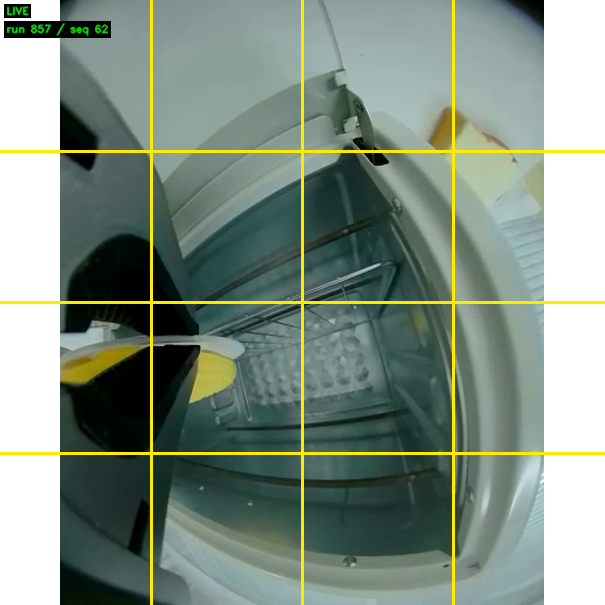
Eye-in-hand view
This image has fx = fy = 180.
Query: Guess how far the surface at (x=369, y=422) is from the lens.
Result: 19.6 cm.
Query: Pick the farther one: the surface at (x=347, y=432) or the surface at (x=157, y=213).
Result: The surface at (x=347, y=432).
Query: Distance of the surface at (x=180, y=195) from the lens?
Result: 8.3 cm.
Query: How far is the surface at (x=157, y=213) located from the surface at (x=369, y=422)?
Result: 28.4 cm.
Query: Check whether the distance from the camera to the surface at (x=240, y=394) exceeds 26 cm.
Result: Yes.
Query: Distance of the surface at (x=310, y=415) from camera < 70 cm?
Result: Yes.
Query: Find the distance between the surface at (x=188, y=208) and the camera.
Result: 9.1 cm.
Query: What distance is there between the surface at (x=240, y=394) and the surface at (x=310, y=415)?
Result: 15.9 cm.
